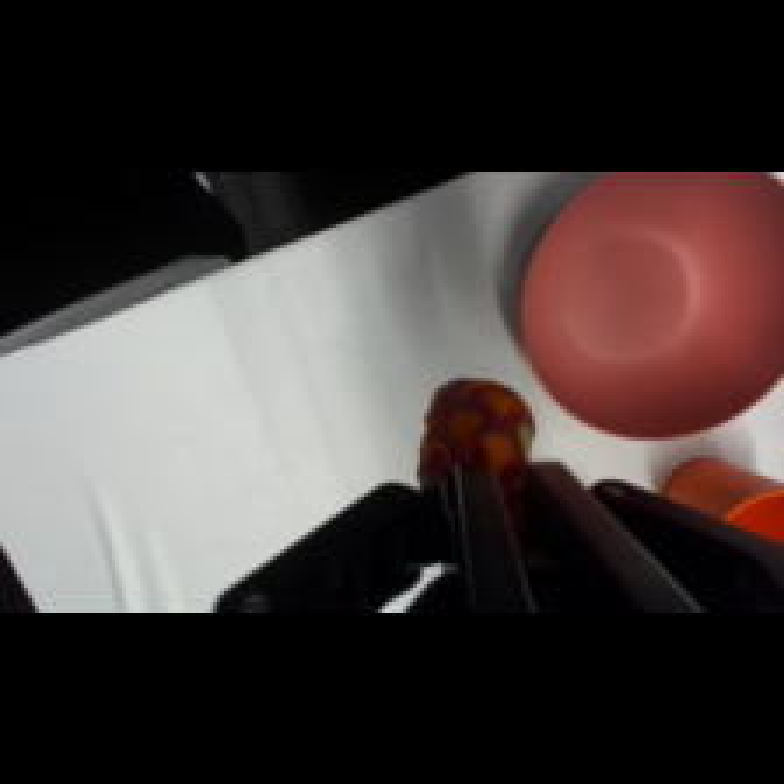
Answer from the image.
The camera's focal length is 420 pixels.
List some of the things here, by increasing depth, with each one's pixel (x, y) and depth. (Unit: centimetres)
- orange cup: [715, 488], 29.4 cm
- pink bowl: [652, 306], 31.5 cm

